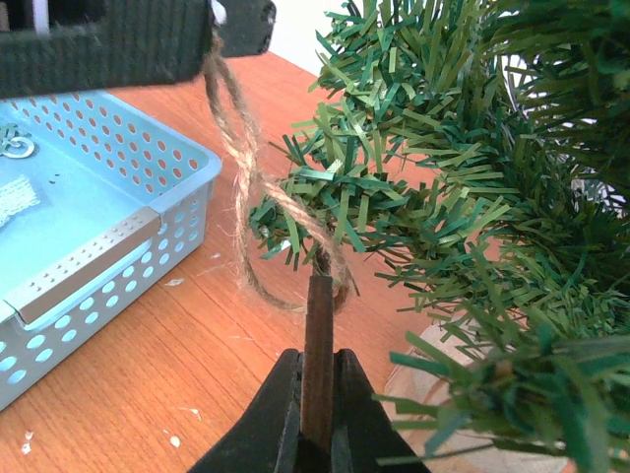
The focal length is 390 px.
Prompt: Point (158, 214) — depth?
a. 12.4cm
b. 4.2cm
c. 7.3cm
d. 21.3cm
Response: d.

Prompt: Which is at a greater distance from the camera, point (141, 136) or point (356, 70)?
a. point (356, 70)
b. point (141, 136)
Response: b.

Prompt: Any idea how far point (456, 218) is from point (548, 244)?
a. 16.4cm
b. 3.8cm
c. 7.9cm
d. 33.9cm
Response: b.

